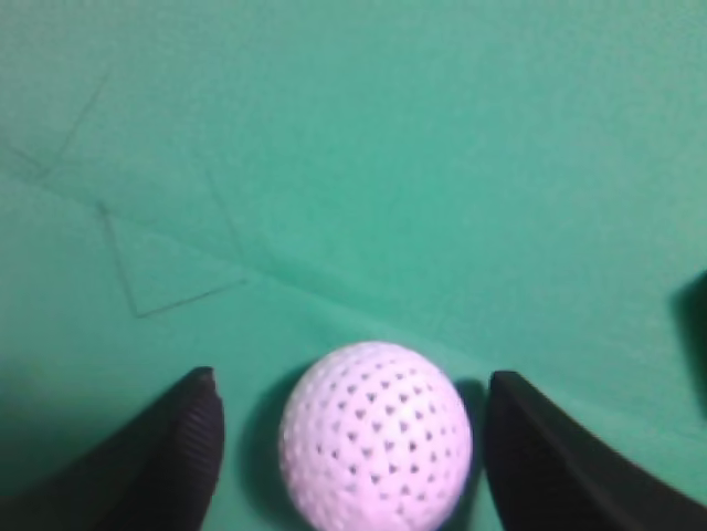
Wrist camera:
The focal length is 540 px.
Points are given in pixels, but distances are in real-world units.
Estimate the distance that separates the spot at x=80, y=20 and the spot at x=586, y=474. Tell me briefly.

Roughly 6.6 inches.

For the spot at x=447, y=408 and the spot at x=348, y=298, whose distance to the camera is larger? Answer in a sentence.

The spot at x=348, y=298 is deeper.

For the log: distance between the spot at x=579, y=195 and the spot at x=579, y=352? Answer in a sentence.

My estimate is 1.6 inches.

How far is the spot at x=80, y=20 from where the picture was taken? Answer in a sentence.

I'd estimate 6.1 inches.

i need the depth for the spot at x=579, y=195
Tell me briefly.

5.8 inches, roughly.

Tell me: the spot at x=586, y=474 or the spot at x=512, y=141, which is nearer the camera? Tell me briefly.

The spot at x=586, y=474, by the look of it.

